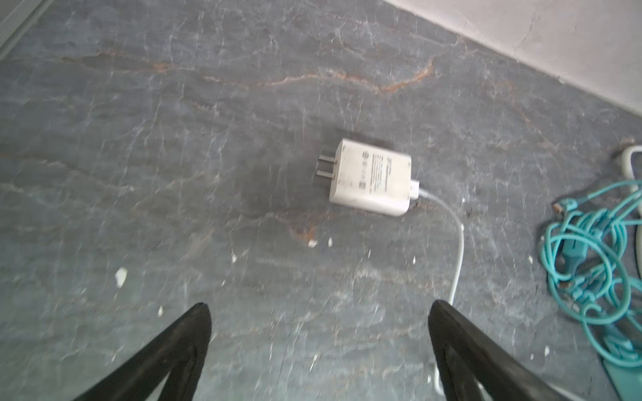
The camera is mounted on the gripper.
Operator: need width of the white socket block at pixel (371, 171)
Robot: 6.2cm.
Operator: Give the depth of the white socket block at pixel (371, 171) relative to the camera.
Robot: 17.2cm.
